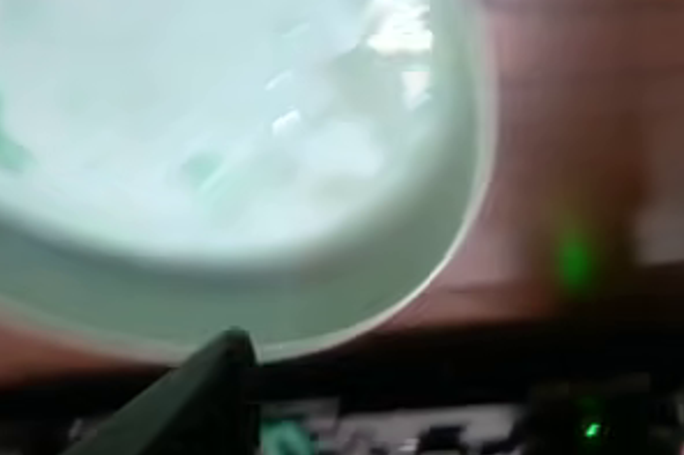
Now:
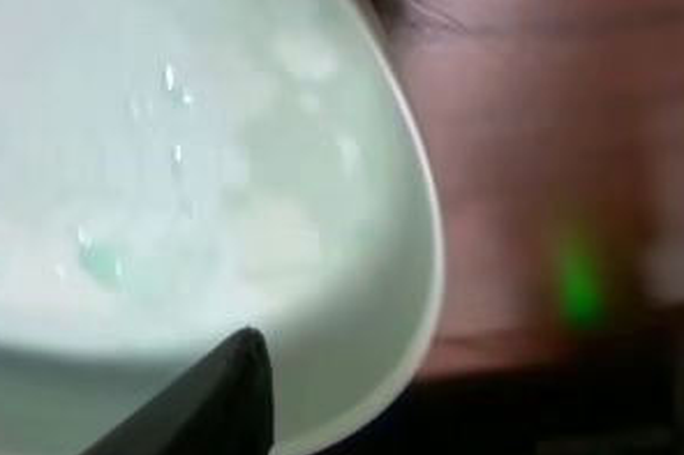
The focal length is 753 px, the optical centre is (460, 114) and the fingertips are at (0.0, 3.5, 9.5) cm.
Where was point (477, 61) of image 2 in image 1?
[510, 32]
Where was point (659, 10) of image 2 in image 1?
out of view
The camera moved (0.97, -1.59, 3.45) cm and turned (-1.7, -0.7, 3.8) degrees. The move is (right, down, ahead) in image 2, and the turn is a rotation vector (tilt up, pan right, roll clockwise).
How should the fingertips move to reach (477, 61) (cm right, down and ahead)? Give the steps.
In image 1: (510, 32)
Lens distortion: small
Corrected for the turn = (510, 32) rotated by (1.7, 0.7, -3.8) degrees = (513, 6)
Shift in y = 6 - 61 = -55 px
Pixels from centre = 6 - 114 = -108 px
Depth = (focal length * move down - pixels from centre * move ahead) / shift = (753 * (-1.59) - (-108) * 3.45) / (-55) = (-1197.27 - (-372.6)) / (-55) = -824.67 / (-55) = 15.0 cm
Right of the camera = (x - centre x) * depth / focal length = (477 - 460) * 15.0 / 753 = 0.3 cm
Down from the camera = (y - centre y) * depth / focal length = (61 - 114) * 15.0 / 753 = -1.1 cm
From the fingertips = (right, down, depth) - fingertips = (0.3, -1.1, 15.0) - (0.0, 3.5, 9.5) = (0.3, -4.6, 5.5) cm
Between the fingers? no
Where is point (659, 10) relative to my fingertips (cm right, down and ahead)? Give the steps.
In image 1: out of view, so can't triangulate
Estimated depth ≈ 13.9 cm
Right of the camera = (x - centre x) * depth / focal length = (659 - 460) * 13.9 / 753 = 3.7 cm
Down from the camera = (y - centre y) * depth / focal length = (10 - 114) * 13.9 / 753 = -1.9 cm
From the fingertips = (right, down, depth) - fingertips = (3.7, -1.9, 13.9) - (0.0, 3.5, 9.5) = (3.7, -5.4, 4.4) cm
Between the fingers? no
